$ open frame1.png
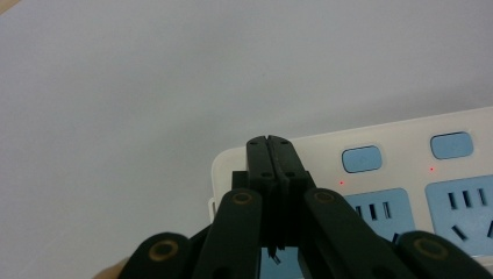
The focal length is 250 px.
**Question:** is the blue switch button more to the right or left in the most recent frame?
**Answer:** Right.

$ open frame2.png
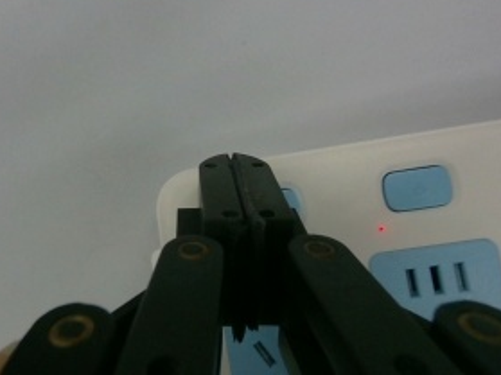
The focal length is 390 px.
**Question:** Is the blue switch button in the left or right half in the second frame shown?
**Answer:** Right.

